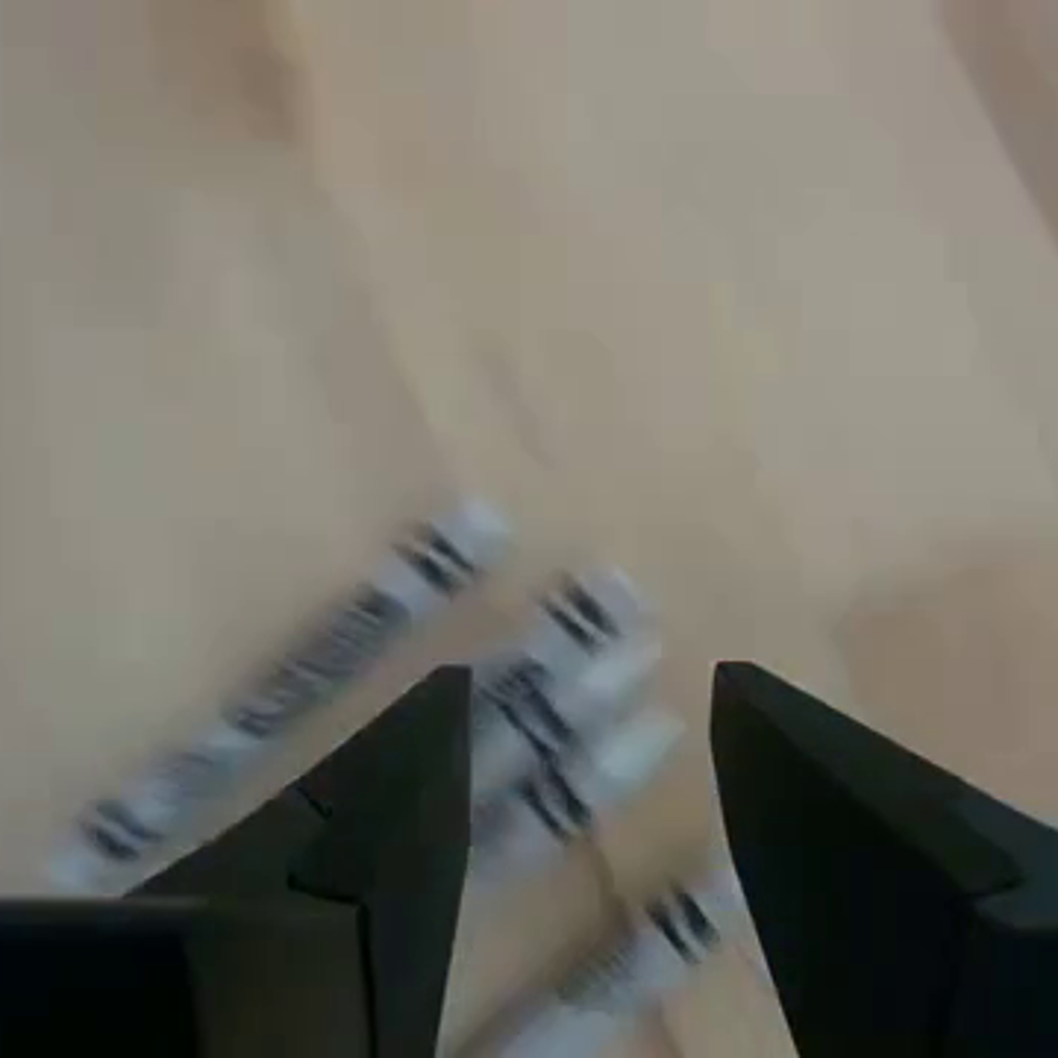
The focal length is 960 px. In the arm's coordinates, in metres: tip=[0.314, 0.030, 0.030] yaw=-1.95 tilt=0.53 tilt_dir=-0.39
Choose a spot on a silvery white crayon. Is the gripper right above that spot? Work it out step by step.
Silvery white crayon: at (451, 545)
Going straight down, the gripper lands at: (585, 698)
Error right in the image: about -0.021 m
Error up in the image: about 0.024 m
Image right, in the arm's axes = (cos(yaw), sin(yaw)) = (cos(-1.95), sin(-1.95)) = (-0.370, -0.929)
Image up, in the arm's axes = (-sin(yaw), cos(yaw)) = (0.929, -0.370)
Move = error right * image right + error up * image up = -0.021 * (-0.370, -0.929) + 0.024 * (0.929, -0.370) = (0.030, 0.011) m
Target = tip + move = (0.314, 0.030) + (0.030, 0.011) = (0.344, 0.041) m
Length of the move = sqrt(0.030^2 + 0.011^2) = 0.032 m
Lined up (within 0.02 m)? 0.032 >= 0.02, so no
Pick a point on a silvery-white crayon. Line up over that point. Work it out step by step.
Silvery-white crayon: at (574, 789)
Going straight down, the gripper lands at: (585, 698)
Error right in the image: about -0.002 m
Error up in the image: about -0.014 m
Image right, in the arm's axes = (cos(yaw), sin(yaw)) = (cos(-1.95), sin(-1.95)) = (-0.370, -0.929)
Image up, in the arm's axes = (-sin(yaw), cos(yaw)) = (0.929, -0.370)
Move = error right * image right + error up * image up = -0.002 * (-0.370, -0.929) + (-0.014) * (0.929, -0.370) = (-0.012, 0.007) m
Target = tip + move = (0.314, 0.030) + (-0.012, 0.007) = (0.302, 0.037) m
Length of the move = sqrt((-0.012)^2 + 0.007^2) = 0.014 m
Lined up before moving (within 0.02 m)? 0.014 < 0.02, so yes
